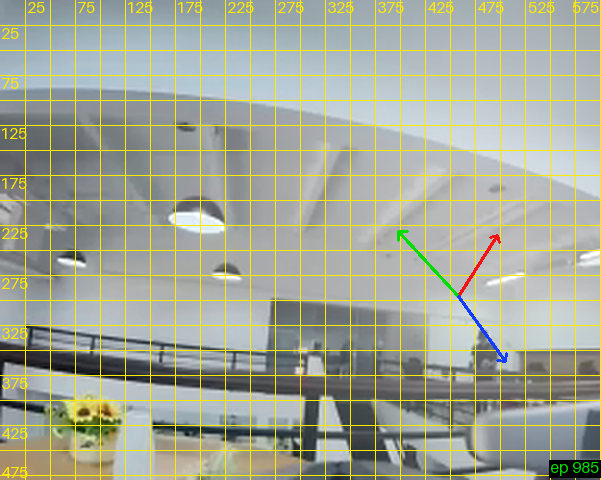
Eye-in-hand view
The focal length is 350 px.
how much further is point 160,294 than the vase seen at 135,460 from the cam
About 20.0 ft further away.

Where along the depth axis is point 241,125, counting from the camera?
It's about 5.6 ft away.

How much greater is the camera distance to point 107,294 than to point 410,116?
Close to 15.7 ft.

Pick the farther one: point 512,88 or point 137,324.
The more distant is point 137,324.

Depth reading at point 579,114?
6.3 ft.

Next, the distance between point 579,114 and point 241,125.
My estimate is 7.1 ft.

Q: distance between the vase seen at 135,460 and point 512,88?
Looks like 8.0 ft.

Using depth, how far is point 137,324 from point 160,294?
Best guess: 2.4 ft.

